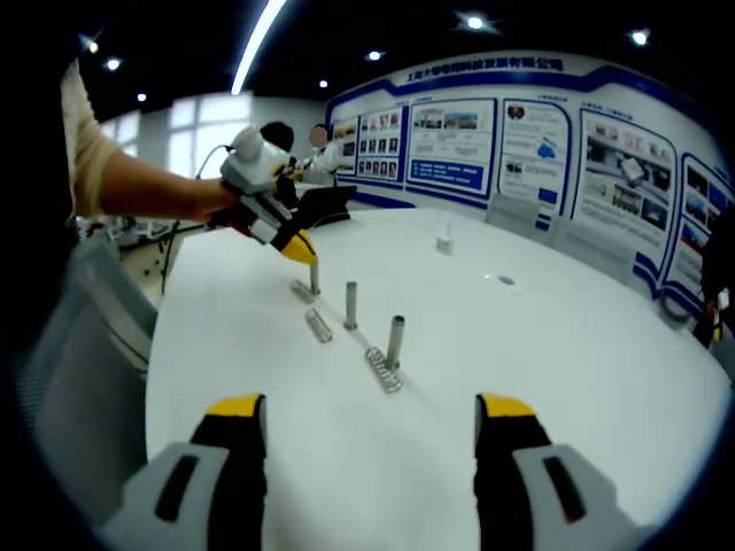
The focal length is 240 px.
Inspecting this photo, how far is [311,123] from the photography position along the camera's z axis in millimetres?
3985

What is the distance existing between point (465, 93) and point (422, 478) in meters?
2.822

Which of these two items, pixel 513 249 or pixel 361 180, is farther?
pixel 361 180

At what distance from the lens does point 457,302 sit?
1.154 feet

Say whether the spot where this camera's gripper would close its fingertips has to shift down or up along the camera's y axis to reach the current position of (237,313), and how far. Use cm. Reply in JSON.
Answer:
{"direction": "up", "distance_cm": 2.2}

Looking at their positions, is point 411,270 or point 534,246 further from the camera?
point 534,246

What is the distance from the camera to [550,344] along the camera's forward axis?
10.16 inches

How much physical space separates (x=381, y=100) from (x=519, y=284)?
3.482m

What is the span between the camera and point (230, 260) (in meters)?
0.446

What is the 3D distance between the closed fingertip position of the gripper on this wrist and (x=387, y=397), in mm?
80

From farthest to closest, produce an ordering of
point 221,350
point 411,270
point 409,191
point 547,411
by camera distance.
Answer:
point 409,191 > point 411,270 > point 221,350 > point 547,411

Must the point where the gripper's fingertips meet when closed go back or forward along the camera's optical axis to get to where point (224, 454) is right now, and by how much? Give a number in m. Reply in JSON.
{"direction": "back", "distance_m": 0.077}

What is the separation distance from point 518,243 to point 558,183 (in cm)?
136.4

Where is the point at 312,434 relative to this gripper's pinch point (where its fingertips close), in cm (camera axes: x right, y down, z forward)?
(-4.8, 5.3, 3.0)

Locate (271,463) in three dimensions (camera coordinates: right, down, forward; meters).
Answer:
(-0.071, 0.127, 0.126)

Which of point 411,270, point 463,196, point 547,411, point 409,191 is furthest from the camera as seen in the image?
point 409,191

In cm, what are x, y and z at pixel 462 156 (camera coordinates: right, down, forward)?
(92.7, -129.9, 209.4)

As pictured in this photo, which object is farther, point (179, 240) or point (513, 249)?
point (179, 240)

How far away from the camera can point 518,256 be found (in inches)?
24.03

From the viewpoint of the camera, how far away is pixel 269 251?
0.496m

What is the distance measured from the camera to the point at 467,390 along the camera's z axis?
0.201m

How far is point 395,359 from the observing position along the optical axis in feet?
0.733

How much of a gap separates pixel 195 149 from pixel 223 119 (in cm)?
73.3

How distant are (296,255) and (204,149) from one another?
4645 millimetres

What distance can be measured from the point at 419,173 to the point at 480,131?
948 mm

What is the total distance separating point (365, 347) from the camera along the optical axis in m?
0.254

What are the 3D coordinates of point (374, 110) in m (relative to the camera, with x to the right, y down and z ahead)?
(0.057, -2.547, 2.890)
